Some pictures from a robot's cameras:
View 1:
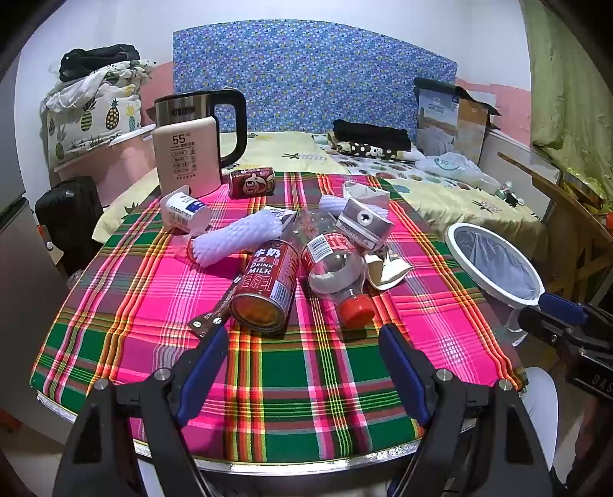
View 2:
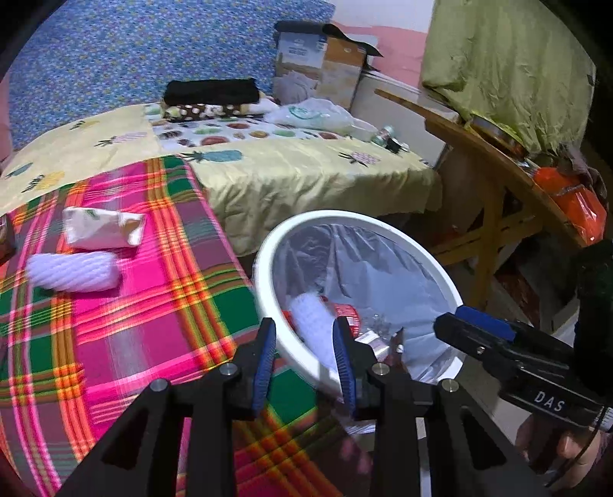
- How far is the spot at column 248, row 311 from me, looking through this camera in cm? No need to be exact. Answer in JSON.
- {"answer_cm": 18}
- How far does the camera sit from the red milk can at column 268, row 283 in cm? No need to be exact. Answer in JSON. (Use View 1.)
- {"answer_cm": 19}
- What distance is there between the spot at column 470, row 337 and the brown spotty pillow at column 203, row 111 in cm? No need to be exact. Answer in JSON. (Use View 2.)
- {"answer_cm": 104}
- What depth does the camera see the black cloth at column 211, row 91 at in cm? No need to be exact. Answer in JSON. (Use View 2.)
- {"answer_cm": 72}
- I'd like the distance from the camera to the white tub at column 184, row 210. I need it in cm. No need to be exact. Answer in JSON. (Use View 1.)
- {"answer_cm": 29}
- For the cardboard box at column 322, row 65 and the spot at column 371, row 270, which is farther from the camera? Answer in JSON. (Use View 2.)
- {"answer": "cardboard box at column 322, row 65"}
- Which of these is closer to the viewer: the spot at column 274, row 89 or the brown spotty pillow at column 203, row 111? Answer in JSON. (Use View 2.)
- {"answer": "brown spotty pillow at column 203, row 111"}
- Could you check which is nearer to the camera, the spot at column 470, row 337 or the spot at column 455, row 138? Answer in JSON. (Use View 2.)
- {"answer": "spot at column 470, row 337"}
